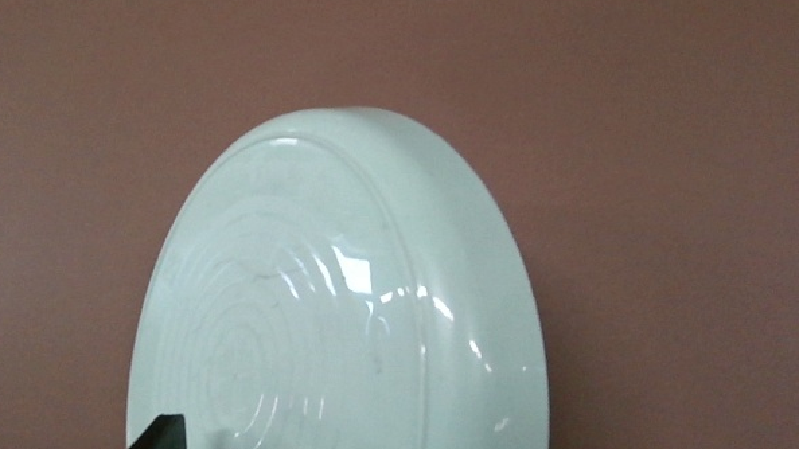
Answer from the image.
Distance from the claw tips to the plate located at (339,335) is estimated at 58 mm.
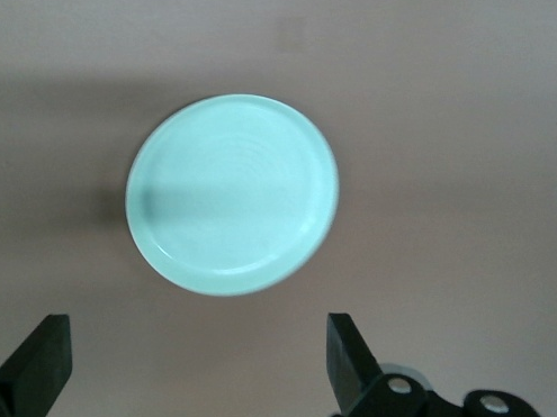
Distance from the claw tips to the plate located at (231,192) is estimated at 228 mm.
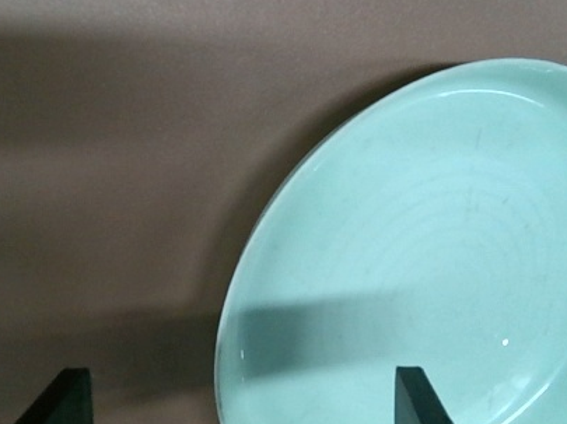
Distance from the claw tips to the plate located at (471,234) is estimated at 94 mm.
